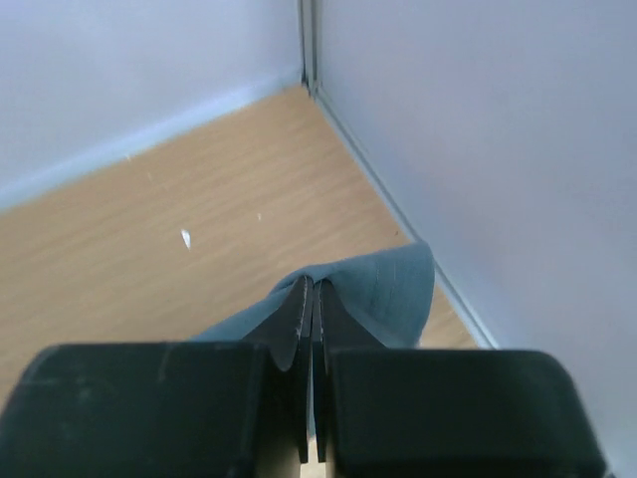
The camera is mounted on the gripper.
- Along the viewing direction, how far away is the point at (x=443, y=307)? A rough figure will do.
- Roughly 55 cm
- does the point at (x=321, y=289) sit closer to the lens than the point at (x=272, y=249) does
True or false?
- True
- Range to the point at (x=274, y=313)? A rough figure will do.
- Roughly 10 cm
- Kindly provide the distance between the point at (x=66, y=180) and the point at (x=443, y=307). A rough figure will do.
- Roughly 62 cm
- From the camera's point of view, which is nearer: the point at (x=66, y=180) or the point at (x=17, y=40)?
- The point at (x=17, y=40)
